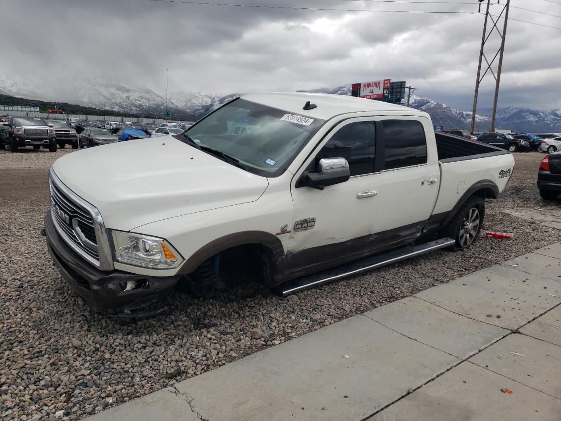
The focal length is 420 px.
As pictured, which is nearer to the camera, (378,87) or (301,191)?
(301,191)

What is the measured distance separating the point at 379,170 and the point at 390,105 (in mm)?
1071

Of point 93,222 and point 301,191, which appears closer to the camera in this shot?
point 93,222

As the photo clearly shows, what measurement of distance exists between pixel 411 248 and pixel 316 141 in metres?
2.19

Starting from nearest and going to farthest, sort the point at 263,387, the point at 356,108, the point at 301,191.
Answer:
the point at 263,387 < the point at 301,191 < the point at 356,108

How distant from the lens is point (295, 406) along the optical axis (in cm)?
265

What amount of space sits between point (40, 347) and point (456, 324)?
3503 millimetres

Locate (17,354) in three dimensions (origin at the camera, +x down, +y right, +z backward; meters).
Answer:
(1.03, -1.89, -3.02)

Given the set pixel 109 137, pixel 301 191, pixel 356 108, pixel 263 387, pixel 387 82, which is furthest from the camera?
pixel 387 82

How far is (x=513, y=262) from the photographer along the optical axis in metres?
5.79

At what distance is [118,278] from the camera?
9.50 feet

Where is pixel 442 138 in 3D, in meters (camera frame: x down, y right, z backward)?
(-1.11, 2.50, -6.48)

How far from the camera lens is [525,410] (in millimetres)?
2758

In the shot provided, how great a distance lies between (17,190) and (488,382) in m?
9.70

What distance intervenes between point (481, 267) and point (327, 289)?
2.42 meters

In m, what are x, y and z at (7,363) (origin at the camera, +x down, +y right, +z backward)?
(1.06, -1.89, -2.91)

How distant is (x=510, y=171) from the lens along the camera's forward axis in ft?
20.4

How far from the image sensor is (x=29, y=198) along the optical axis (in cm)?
834

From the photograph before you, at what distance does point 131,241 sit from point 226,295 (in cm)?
143

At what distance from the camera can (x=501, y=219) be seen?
8.21 m

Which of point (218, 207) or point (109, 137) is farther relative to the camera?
point (109, 137)

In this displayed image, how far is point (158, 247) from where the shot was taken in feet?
9.50

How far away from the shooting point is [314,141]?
12.2ft
